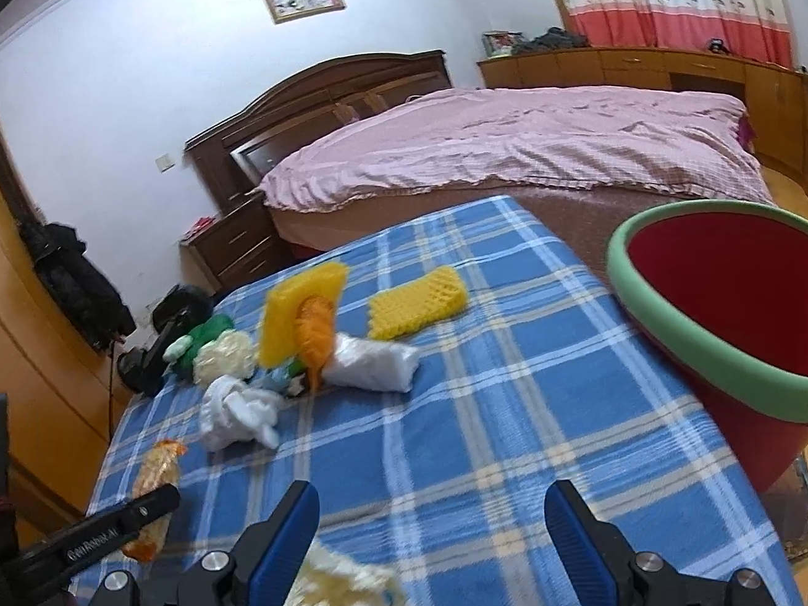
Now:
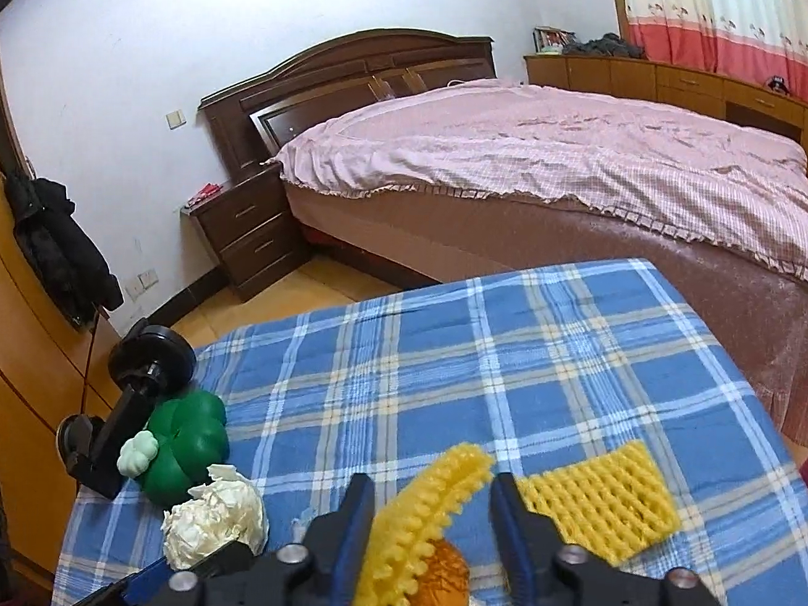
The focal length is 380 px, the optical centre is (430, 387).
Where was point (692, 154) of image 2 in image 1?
[609, 122]
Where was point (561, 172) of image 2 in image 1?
[486, 158]
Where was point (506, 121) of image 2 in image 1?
[454, 126]
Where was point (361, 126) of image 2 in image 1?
[330, 150]
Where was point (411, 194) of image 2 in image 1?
[373, 200]
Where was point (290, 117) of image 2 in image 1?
[267, 149]
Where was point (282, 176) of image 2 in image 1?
[266, 202]
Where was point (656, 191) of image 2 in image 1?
[561, 156]
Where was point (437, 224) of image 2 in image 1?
[398, 221]
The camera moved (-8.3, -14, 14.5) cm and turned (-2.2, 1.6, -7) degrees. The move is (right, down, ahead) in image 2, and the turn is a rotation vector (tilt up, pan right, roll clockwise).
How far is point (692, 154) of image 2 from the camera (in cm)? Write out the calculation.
In image 1: (609, 122)
Lens distortion: too large to triangulate
Estimated depth ≈ 66.7 cm
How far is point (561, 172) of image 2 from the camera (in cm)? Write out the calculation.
In image 1: (486, 158)
Lens distortion: too large to triangulate
Estimated depth ≈ 66.0 cm
